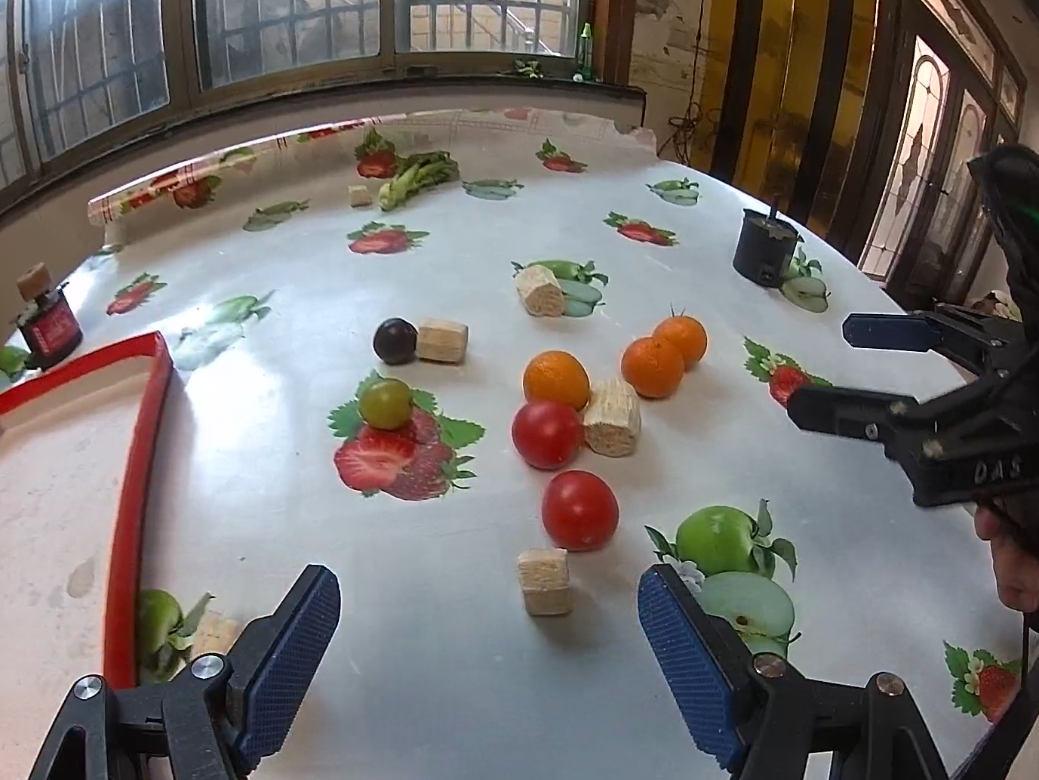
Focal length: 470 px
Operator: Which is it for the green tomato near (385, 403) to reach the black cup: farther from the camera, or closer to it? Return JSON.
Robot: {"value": "farther"}
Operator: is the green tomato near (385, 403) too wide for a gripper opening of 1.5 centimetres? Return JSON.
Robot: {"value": true}
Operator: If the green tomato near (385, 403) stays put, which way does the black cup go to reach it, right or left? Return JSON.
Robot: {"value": "left"}
